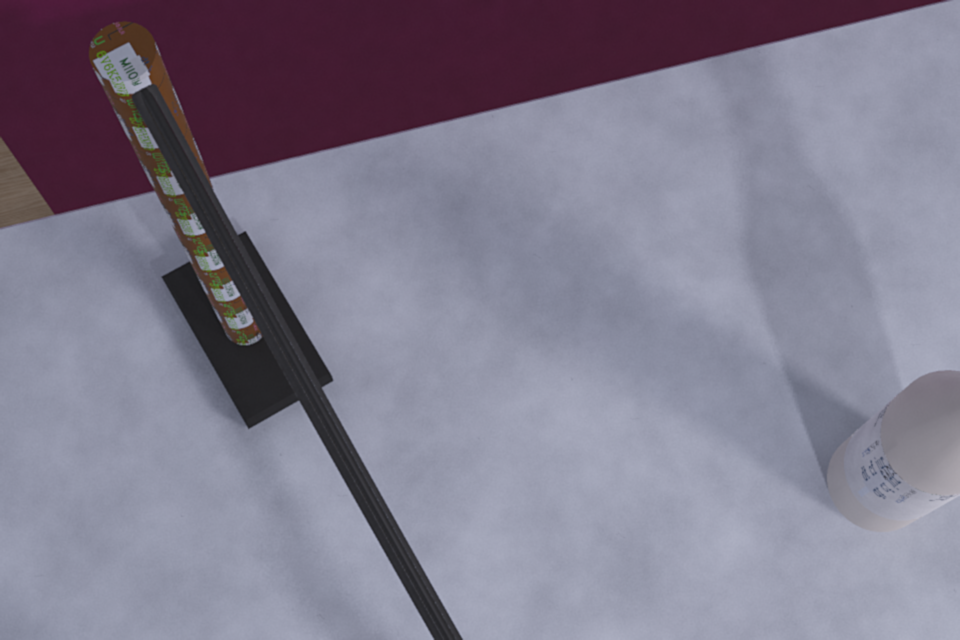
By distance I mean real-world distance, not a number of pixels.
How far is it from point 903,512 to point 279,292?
0.380 meters

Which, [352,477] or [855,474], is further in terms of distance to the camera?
[855,474]

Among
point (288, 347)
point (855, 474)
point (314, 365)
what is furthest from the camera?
point (314, 365)

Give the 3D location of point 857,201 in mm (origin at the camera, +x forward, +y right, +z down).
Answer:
(928, 236, -74)

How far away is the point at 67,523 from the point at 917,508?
18.81 inches

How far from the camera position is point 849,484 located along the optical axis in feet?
2.727

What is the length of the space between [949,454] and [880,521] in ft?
0.436

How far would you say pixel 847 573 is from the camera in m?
0.858

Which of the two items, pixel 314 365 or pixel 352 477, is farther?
pixel 314 365

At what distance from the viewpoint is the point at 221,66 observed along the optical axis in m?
1.324

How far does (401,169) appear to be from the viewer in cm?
92.9

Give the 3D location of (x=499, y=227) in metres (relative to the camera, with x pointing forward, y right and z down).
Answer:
(0.919, 0.012, -0.057)

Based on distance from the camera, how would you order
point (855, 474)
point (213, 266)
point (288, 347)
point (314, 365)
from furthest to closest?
point (314, 365), point (855, 474), point (213, 266), point (288, 347)

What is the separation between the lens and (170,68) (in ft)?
4.276

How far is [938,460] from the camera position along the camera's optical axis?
2.370ft

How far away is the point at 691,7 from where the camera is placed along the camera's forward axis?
1.464m

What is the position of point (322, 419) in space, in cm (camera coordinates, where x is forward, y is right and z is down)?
(59.5, -6.3, 4.0)

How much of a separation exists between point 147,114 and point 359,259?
0.354 metres

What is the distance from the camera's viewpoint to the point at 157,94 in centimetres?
56.3

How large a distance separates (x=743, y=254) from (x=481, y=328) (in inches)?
6.66

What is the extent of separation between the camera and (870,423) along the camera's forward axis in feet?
2.615

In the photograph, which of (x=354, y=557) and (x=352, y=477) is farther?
(x=354, y=557)
